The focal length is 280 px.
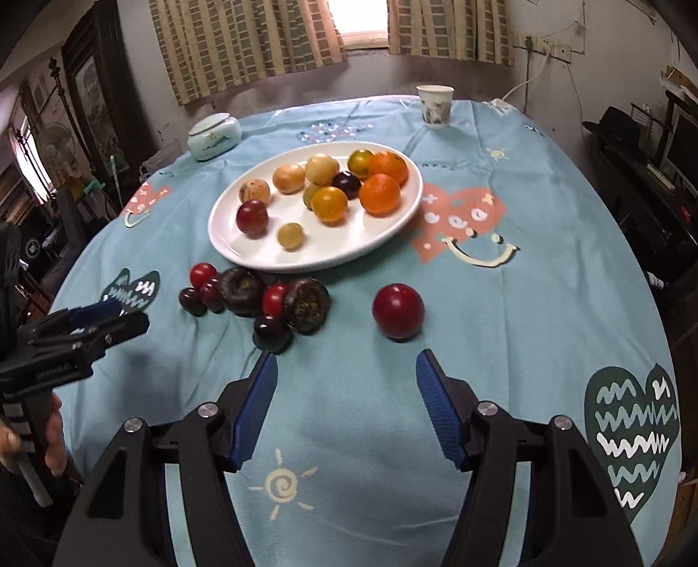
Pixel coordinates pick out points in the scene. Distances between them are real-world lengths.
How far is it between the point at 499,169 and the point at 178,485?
1.653 ft

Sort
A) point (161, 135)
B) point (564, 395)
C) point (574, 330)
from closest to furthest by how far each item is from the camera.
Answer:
1. point (564, 395)
2. point (574, 330)
3. point (161, 135)

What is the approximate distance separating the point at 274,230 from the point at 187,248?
0.134m

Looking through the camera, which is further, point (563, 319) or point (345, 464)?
point (563, 319)

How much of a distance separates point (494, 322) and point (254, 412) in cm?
18.9

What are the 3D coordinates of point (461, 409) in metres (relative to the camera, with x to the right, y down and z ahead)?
(0.036, 0.040, 0.076)

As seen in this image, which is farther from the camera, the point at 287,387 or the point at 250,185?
the point at 250,185

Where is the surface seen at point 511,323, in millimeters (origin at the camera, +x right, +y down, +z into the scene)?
(132, 32, 193)

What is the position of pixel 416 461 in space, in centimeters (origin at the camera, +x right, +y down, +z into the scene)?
(4.3, 11.4, 14.5)

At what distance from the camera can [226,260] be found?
0.960 feet

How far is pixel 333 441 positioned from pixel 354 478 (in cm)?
3.0

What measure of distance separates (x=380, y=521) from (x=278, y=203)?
0.350 m

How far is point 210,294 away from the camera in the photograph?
23.6 cm

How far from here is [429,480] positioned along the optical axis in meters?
0.135

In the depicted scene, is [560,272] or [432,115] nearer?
[560,272]

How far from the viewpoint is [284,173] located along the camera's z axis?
0.332 meters

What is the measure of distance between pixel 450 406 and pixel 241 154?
0.588 metres

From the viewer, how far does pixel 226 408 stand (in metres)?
0.076

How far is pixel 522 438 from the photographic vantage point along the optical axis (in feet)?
0.204

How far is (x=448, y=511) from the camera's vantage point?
11.8 centimetres

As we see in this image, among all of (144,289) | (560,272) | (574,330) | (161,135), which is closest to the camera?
(574,330)

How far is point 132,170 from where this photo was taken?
1.186 metres

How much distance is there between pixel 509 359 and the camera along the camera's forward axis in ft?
0.575
